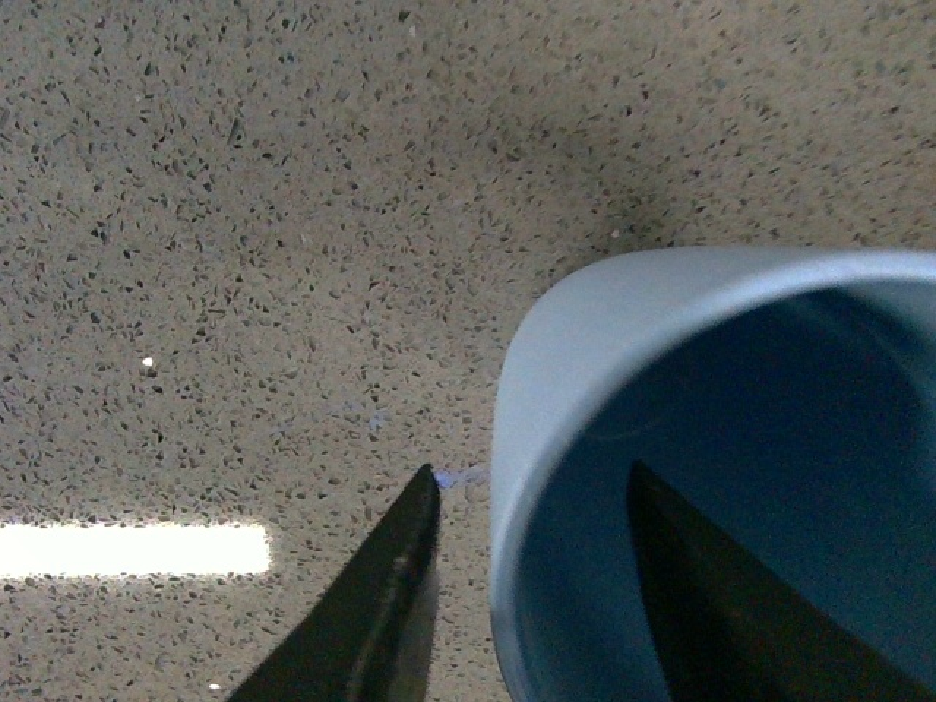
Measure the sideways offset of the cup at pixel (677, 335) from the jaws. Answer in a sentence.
To line the gripper up with the cup at pixel (677, 335), it needs to move 15 mm right.
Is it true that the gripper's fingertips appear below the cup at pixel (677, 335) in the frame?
Yes.
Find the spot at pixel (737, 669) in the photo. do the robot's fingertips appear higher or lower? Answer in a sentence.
In the photo, the robot's fingertips appear higher than the spot at pixel (737, 669).
